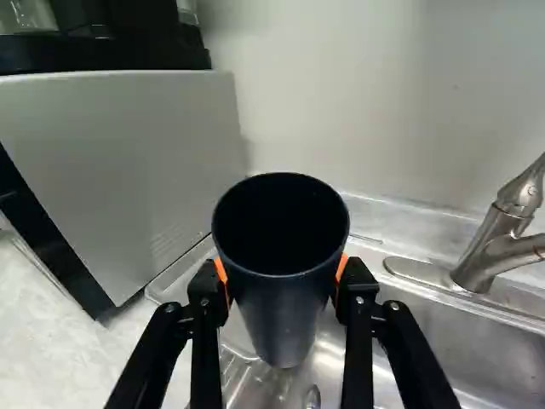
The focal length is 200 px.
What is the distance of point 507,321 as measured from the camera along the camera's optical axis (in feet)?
0.954

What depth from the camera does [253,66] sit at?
425 mm

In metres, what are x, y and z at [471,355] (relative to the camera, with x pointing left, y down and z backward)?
(-0.325, 0.241, -0.330)

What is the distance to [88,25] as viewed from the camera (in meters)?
0.216

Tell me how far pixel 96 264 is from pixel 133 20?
30.8 centimetres

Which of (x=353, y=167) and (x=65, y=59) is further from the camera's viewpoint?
(x=353, y=167)

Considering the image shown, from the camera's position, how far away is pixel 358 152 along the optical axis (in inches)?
16.44

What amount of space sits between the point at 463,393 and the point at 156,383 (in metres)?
0.533

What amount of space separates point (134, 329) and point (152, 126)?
29.2 centimetres

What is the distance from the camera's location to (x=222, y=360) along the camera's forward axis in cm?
26.0

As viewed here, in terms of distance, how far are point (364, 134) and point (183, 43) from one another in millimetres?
345

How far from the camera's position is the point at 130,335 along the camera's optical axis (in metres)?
0.287

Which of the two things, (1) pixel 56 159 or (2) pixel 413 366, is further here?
(1) pixel 56 159

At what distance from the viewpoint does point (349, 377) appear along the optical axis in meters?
0.085

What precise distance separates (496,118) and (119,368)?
646 mm

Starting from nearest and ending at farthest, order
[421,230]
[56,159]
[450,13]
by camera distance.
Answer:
[56,159], [450,13], [421,230]

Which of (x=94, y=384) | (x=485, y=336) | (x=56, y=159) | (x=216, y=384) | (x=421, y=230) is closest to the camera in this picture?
(x=216, y=384)

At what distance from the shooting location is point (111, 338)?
11.14 inches

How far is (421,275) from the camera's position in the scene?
0.360 meters

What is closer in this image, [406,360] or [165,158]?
[406,360]

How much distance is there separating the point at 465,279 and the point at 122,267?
1.728 feet

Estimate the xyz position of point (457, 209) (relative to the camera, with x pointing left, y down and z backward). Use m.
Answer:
(-0.343, -0.008, -0.385)

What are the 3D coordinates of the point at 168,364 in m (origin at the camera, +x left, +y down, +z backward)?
(0.059, 0.080, -0.106)
